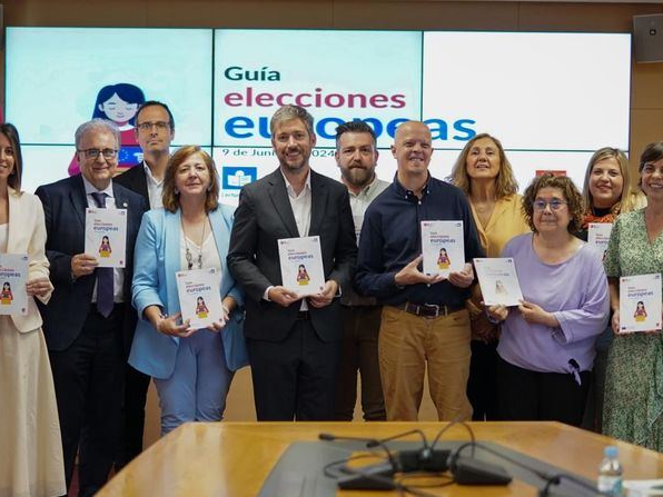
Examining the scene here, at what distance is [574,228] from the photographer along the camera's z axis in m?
4.09

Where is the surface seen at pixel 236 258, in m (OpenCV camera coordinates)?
(-0.45, 0.05, 3.95)

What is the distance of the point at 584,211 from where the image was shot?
4235 mm

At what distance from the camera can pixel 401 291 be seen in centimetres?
407

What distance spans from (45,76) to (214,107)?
1.30m

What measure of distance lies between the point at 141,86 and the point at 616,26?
12.1 ft

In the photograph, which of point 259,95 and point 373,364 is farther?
point 259,95

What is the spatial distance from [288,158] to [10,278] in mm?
1388

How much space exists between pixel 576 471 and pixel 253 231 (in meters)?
2.26

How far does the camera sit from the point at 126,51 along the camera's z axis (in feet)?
21.0

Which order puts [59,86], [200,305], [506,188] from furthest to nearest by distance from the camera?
[59,86]
[506,188]
[200,305]

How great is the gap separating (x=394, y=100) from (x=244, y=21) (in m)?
1.31

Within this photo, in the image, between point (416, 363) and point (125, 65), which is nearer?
point (416, 363)

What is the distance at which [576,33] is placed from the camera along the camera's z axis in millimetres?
6477

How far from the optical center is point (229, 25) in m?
6.47

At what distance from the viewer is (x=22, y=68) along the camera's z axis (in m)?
6.37

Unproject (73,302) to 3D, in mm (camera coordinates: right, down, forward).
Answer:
(-1233, 261, 4013)

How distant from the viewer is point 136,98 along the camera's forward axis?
6399 millimetres

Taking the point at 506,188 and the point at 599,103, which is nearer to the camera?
the point at 506,188

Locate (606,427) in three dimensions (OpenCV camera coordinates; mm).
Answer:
(1314, 855, 4048)

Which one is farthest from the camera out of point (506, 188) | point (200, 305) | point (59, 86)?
point (59, 86)

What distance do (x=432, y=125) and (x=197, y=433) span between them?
4412 mm

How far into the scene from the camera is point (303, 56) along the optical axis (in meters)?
6.44
